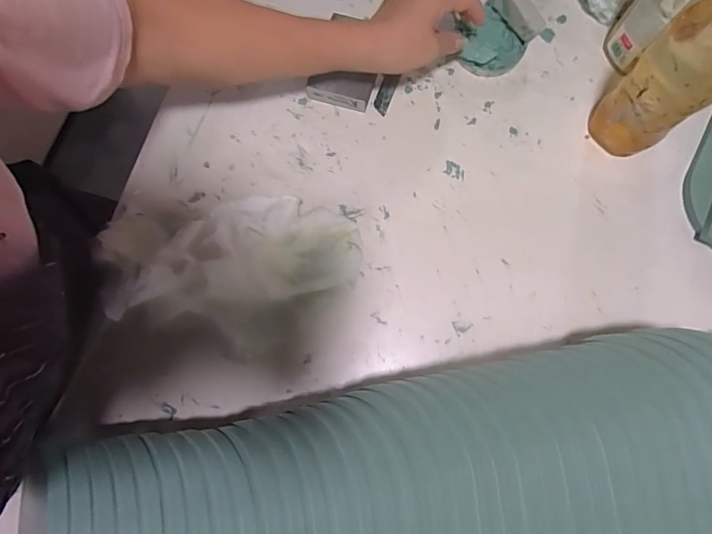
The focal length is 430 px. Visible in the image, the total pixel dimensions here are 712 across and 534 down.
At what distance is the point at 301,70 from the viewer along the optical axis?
41.9cm

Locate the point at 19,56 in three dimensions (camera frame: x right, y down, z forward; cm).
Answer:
(-18.9, -11.8, 24.3)

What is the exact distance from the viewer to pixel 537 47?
0.512m

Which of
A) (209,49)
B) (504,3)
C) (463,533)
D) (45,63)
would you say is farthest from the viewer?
(504,3)

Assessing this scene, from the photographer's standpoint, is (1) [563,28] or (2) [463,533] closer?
(2) [463,533]

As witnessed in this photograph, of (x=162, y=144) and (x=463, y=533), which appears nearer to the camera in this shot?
(x=463, y=533)

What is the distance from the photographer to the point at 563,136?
1.597 ft

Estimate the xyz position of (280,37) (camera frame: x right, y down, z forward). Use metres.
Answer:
(-0.067, -0.205, 0.387)

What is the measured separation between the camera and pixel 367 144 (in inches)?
19.22

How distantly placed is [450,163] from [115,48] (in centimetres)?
32.9

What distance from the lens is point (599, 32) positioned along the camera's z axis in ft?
1.694

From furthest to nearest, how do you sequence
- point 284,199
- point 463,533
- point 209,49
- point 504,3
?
point 504,3
point 284,199
point 209,49
point 463,533

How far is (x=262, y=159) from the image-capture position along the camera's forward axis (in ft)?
1.601

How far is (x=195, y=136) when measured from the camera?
49.3 cm

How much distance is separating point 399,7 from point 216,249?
0.289 metres

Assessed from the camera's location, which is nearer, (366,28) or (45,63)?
(45,63)

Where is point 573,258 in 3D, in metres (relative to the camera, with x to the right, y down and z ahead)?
(0.230, -0.009, 0.460)

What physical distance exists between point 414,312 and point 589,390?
17.7cm

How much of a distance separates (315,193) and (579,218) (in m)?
0.289

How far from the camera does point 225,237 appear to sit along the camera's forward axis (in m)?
0.406

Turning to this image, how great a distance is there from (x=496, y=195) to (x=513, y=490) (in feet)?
0.966

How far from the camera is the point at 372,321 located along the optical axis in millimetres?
444

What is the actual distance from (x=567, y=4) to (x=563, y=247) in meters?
0.311
